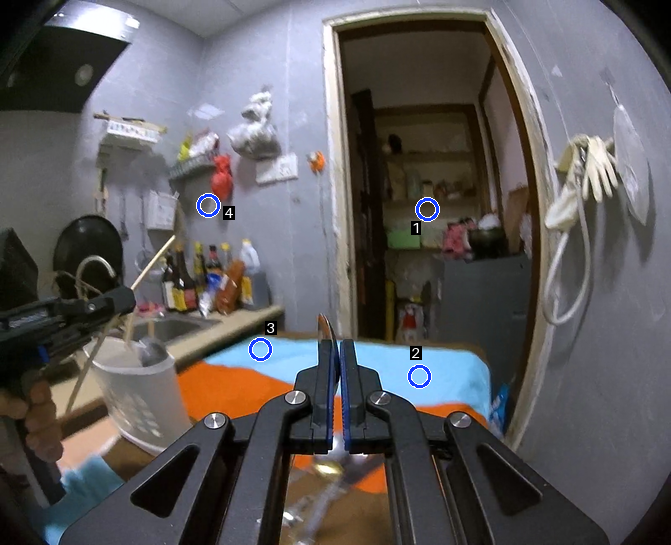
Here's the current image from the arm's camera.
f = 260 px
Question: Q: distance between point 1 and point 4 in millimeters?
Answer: 1627 mm

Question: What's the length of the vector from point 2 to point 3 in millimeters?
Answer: 321 mm or so.

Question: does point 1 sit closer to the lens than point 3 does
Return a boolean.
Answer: False

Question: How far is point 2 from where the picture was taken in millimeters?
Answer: Roughly 380 mm from the viewpoint.

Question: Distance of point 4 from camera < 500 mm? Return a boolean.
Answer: False

